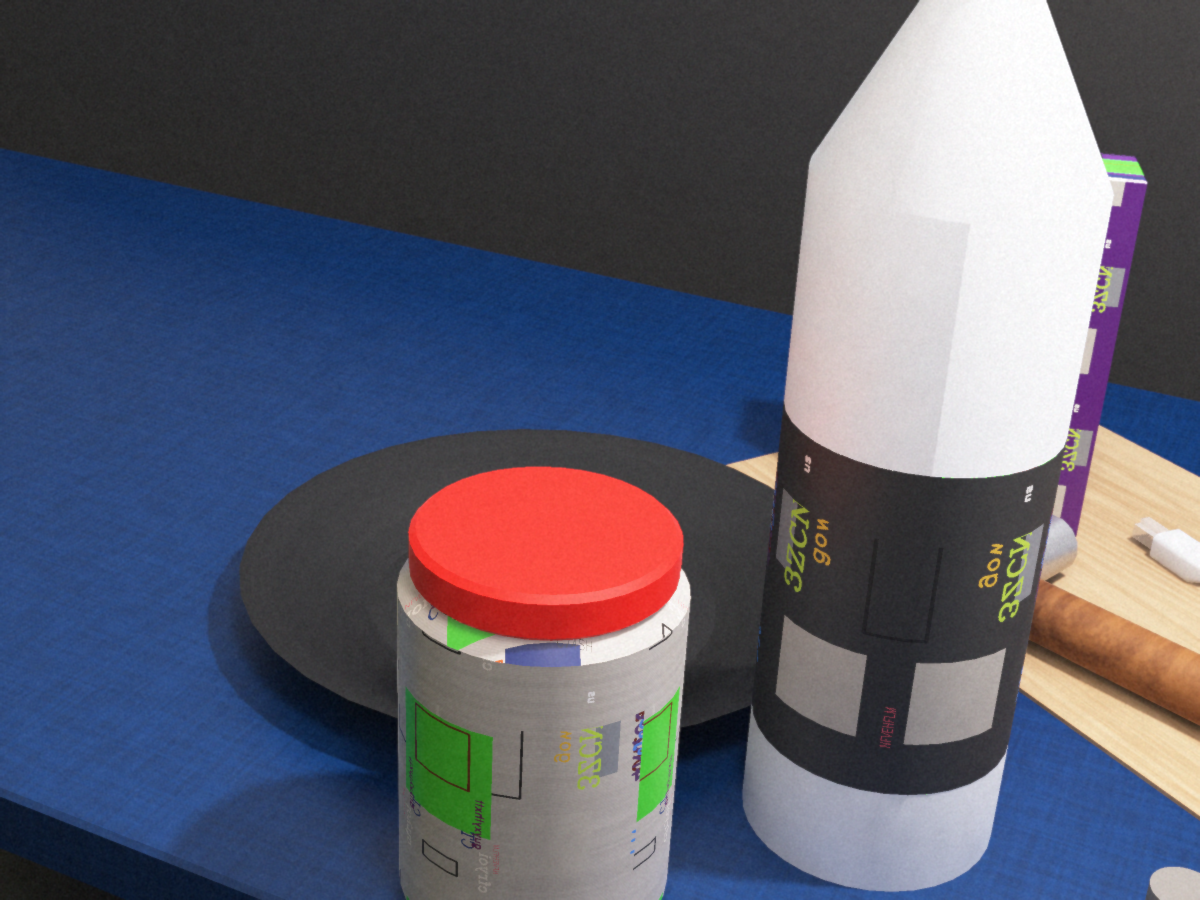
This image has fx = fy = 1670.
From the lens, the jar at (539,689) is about 18.3 inches away.
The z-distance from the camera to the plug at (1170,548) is 29.5 inches.
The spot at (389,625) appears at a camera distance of 26.7 inches.
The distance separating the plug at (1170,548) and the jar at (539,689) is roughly 15.6 inches.
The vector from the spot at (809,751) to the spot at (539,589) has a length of 5.2 inches.
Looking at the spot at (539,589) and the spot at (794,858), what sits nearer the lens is the spot at (539,589).
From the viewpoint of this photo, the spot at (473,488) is 20.1 inches away.
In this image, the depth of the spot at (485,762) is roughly 18.8 inches.
